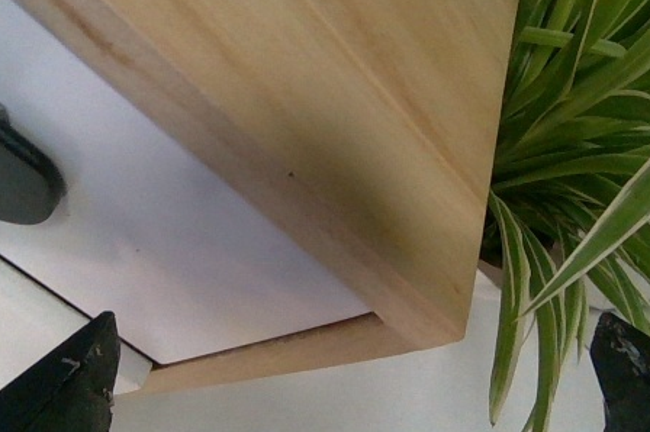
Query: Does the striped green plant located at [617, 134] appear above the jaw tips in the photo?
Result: Yes.
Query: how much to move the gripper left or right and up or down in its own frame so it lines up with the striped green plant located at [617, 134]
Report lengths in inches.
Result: 4.8 in right, 1.0 in down.
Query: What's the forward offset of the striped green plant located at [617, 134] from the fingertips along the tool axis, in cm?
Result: About 14.0 cm.
